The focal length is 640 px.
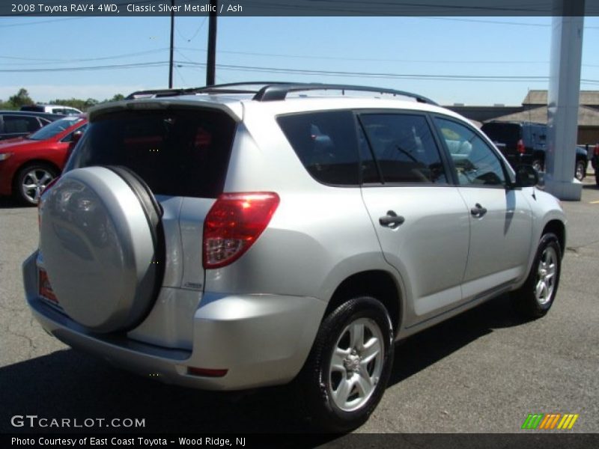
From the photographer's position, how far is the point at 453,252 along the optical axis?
4164 mm

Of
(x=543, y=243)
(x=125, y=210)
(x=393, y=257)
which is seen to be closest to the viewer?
(x=125, y=210)

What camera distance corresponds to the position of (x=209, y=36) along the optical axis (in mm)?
20391

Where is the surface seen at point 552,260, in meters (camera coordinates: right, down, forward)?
(2.26, 0.32, 5.76)

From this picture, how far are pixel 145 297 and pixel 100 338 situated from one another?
1.35ft

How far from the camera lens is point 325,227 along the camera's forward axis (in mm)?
3189

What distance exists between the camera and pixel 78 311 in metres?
3.22

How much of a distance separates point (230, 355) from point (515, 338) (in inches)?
119

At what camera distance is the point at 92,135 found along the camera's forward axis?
3.78 meters

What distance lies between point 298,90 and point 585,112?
62.0 m

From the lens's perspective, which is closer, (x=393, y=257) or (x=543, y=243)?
(x=393, y=257)

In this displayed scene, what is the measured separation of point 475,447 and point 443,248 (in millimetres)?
1217

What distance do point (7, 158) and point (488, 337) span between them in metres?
9.16

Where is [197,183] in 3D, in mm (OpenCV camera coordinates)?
(-492, -196, 3102)

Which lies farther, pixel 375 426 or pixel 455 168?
pixel 455 168

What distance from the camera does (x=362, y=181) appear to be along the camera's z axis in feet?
11.8

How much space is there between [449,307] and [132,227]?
2.25 metres

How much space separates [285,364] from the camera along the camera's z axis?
10.1 feet

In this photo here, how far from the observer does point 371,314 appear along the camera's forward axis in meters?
3.51

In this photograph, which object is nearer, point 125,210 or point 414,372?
point 125,210

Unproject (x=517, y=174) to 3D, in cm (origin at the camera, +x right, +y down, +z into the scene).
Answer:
(171, -39, 505)

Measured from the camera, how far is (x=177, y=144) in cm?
326

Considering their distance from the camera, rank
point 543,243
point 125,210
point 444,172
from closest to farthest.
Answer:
1. point 125,210
2. point 444,172
3. point 543,243
